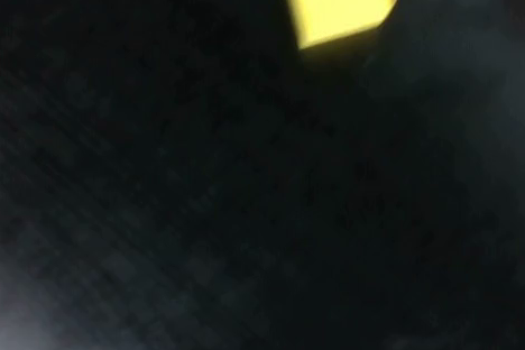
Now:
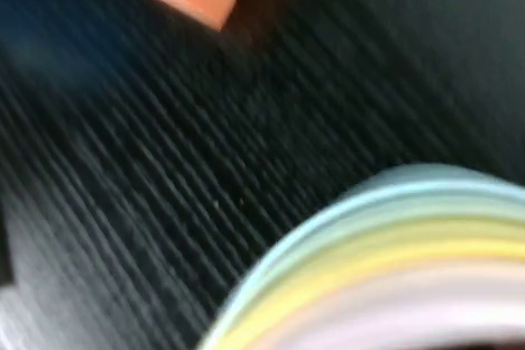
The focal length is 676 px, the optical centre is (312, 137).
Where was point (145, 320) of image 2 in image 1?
out of view
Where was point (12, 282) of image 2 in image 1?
out of view
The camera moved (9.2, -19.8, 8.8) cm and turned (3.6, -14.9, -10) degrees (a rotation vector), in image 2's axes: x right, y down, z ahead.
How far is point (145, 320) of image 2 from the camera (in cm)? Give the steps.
Same point in image 1: out of view, so can't triangulate
Depth ≈ 21.1 cm
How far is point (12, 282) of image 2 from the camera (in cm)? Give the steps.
Same point in image 1: out of view, so can't triangulate
Depth ≈ 22.2 cm
